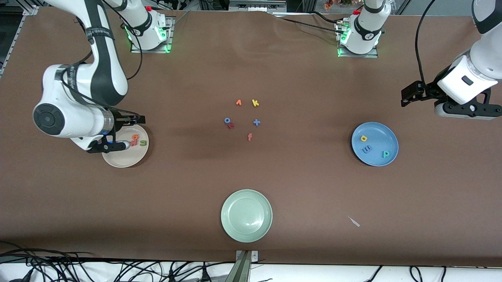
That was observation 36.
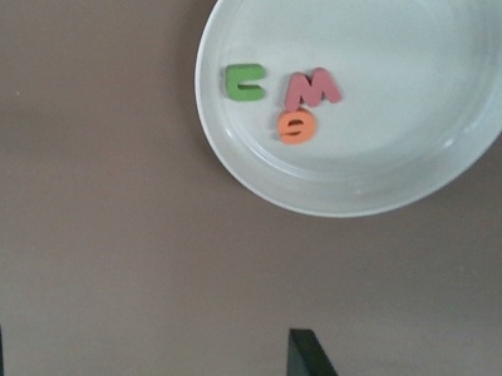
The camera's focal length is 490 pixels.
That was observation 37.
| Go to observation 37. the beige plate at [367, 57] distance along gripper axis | 15.7 cm |
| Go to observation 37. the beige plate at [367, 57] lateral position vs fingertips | right 13.0 cm |
